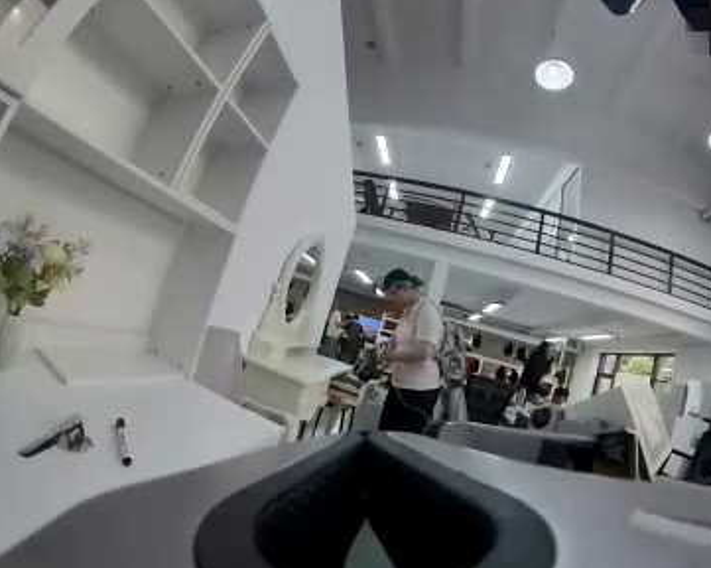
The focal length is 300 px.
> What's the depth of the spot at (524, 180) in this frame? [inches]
197.2 in
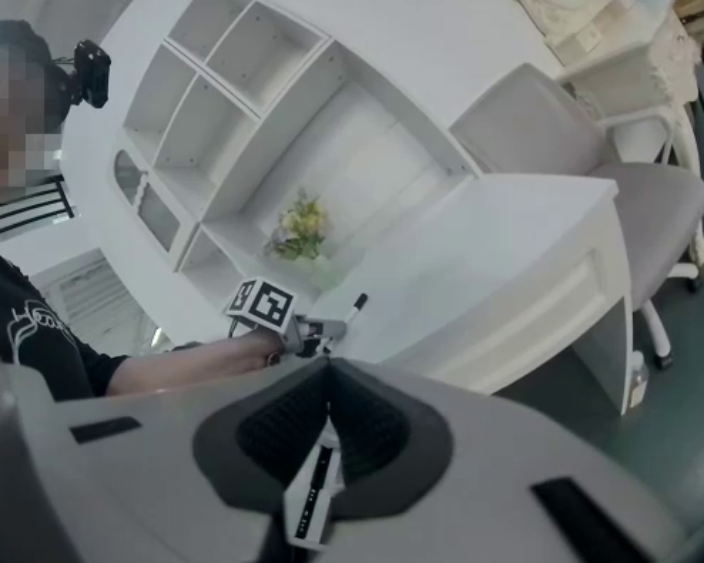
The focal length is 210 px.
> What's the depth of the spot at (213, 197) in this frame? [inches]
22.0 in
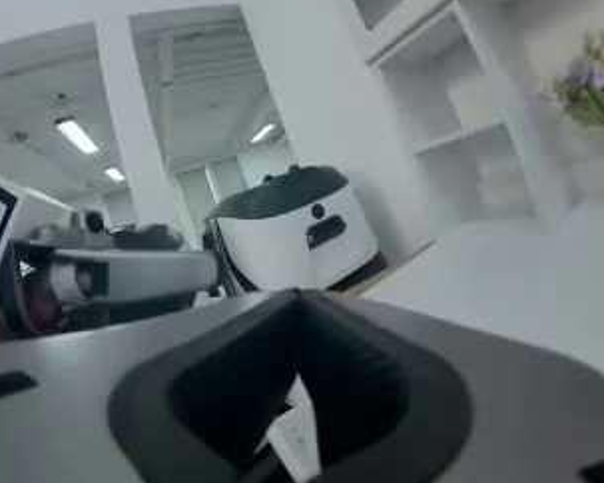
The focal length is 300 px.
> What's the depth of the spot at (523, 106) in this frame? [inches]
18.6 in
